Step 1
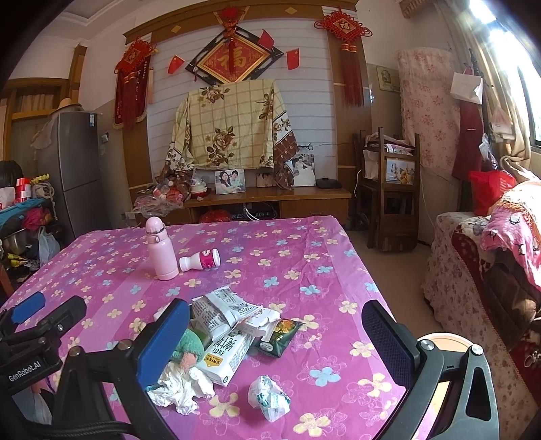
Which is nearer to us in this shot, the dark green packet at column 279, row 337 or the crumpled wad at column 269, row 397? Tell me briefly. The crumpled wad is nearer the lens.
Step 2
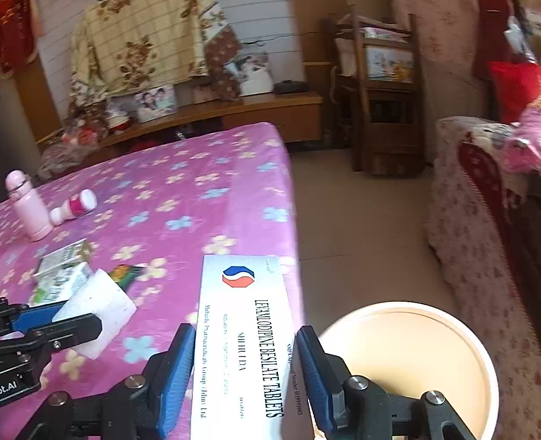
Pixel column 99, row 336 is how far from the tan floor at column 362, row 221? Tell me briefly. Around 105.4 cm, point to point.
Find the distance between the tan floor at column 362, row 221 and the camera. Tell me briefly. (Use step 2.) Estimated at 107.5 cm.
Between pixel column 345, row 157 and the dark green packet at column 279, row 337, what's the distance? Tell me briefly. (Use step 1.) Estimated: 172.4 cm.
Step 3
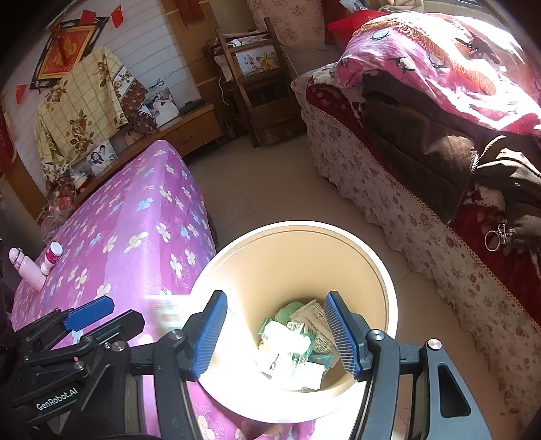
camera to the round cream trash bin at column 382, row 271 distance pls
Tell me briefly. Roughly 21.5 cm from the viewpoint.
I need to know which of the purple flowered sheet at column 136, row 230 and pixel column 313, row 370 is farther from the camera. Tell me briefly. Pixel column 313, row 370 is the farther one.
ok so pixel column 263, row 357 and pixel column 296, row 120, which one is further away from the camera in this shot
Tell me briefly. Pixel column 296, row 120, it's more distant.
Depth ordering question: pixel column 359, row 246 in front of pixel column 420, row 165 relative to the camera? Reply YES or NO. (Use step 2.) YES.
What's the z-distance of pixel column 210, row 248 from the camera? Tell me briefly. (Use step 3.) About 56.0 cm from the camera.
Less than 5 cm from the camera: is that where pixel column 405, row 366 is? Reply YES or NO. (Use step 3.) NO.
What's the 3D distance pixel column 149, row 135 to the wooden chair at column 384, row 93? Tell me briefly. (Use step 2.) approx 132.5 cm
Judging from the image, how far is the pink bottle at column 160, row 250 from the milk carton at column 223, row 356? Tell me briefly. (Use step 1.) About 32.9 cm, straight-line.
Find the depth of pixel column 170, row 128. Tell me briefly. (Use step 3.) Roughly 113.7 cm.
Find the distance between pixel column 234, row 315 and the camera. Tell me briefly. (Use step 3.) I'd say 34.9 cm.
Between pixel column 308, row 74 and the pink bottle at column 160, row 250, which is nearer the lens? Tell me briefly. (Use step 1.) It looks like the pink bottle at column 160, row 250 is nearer.
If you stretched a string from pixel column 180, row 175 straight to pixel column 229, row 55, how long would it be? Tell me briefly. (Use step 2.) I get 111.9 cm.
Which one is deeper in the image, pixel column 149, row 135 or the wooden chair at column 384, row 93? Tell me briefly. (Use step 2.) Pixel column 149, row 135 lies farther out.
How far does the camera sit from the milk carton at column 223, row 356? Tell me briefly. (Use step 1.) Roughly 25.3 cm from the viewpoint.
